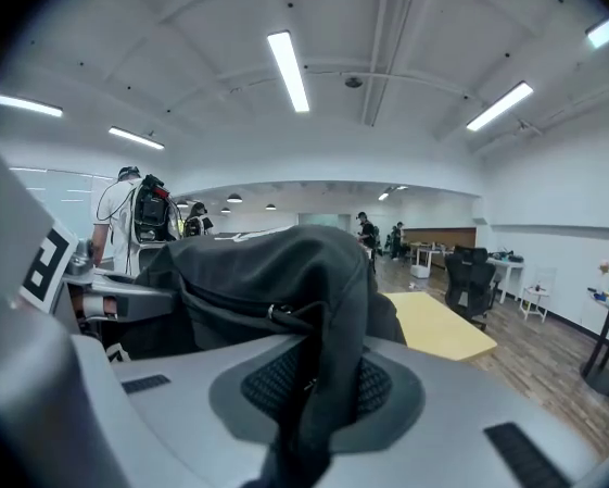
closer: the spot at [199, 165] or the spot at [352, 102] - The spot at [352, 102].
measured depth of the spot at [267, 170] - 3.41 meters.
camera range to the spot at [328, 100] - 2.56 meters.
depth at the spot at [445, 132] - 2.32 meters.
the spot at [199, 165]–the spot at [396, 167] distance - 4.72 meters.
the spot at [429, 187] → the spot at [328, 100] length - 2.74 meters.
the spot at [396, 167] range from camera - 2.94 meters.
